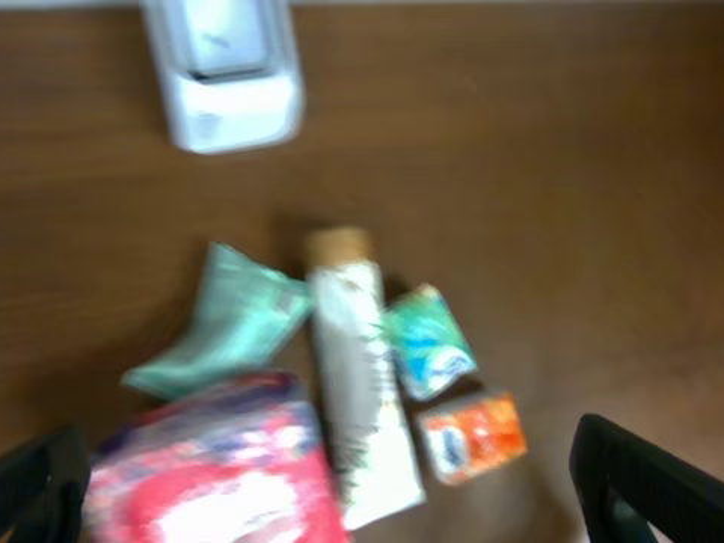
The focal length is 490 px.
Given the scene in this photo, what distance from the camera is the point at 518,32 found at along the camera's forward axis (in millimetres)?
518

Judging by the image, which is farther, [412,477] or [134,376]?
[412,477]

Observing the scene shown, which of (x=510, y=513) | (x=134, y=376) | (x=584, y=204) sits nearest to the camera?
(x=134, y=376)

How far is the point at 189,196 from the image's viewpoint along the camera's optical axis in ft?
1.240

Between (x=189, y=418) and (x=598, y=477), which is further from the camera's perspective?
(x=189, y=418)

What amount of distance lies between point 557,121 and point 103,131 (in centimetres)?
42.5

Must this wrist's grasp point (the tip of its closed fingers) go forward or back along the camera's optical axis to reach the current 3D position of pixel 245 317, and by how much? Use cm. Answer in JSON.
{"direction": "forward", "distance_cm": 23.4}

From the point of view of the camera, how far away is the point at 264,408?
28.3 centimetres

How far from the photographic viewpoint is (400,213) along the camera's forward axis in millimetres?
431

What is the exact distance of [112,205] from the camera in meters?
0.358

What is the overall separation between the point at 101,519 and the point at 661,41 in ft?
2.331

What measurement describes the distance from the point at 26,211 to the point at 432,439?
34.2cm

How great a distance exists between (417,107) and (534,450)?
32.1cm

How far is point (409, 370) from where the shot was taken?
37.0 cm

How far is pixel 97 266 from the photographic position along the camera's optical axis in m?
0.347

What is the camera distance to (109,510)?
25.5 cm

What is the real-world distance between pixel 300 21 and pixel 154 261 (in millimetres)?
255

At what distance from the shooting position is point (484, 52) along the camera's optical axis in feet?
1.639

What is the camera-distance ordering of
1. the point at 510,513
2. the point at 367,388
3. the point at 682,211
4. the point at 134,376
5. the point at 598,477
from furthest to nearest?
1. the point at 682,211
2. the point at 510,513
3. the point at 367,388
4. the point at 134,376
5. the point at 598,477

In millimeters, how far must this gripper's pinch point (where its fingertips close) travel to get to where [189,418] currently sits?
214

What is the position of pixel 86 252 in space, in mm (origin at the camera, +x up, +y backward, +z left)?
(14, -346, 202)

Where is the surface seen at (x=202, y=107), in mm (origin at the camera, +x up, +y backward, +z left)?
(115, -338, 112)

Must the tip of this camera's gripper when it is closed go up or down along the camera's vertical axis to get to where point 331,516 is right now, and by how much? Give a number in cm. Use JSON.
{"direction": "down", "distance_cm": 11.5}

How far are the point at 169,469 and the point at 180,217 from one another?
19.0 centimetres

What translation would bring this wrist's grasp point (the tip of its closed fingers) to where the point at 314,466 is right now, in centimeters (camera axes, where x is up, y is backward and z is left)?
(-8.3, -19.6, 2.2)

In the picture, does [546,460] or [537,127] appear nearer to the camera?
[546,460]

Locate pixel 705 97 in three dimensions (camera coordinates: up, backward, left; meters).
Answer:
(0.201, -0.585, -0.396)
